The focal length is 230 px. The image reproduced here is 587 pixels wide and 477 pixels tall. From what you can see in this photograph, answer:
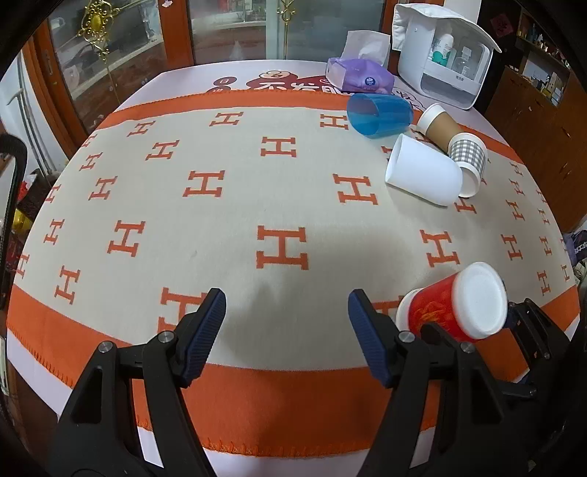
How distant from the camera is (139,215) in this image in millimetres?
224

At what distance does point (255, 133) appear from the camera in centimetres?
30.7

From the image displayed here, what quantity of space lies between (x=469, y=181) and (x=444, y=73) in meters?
0.43

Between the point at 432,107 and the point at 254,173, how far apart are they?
0.33 m

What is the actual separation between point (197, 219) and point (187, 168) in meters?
0.09

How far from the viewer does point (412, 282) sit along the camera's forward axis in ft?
0.64

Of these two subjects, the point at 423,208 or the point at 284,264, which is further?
the point at 423,208

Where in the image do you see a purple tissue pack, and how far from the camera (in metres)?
(359,75), 0.388 metres

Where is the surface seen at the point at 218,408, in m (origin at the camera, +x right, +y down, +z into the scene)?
(-0.055, 0.140, 0.131)

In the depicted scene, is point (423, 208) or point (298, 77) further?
point (298, 77)

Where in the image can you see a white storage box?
(444, 55)

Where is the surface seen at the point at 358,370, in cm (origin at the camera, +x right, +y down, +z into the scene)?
(5.8, 11.3, 15.2)

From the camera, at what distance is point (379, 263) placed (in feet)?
0.67

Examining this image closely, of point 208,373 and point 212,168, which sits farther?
point 212,168

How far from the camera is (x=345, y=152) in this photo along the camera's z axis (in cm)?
29.2

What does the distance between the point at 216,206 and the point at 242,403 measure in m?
0.19

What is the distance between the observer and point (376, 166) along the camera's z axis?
28.0cm

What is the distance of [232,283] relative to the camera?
0.19 metres

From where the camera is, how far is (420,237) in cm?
22.2
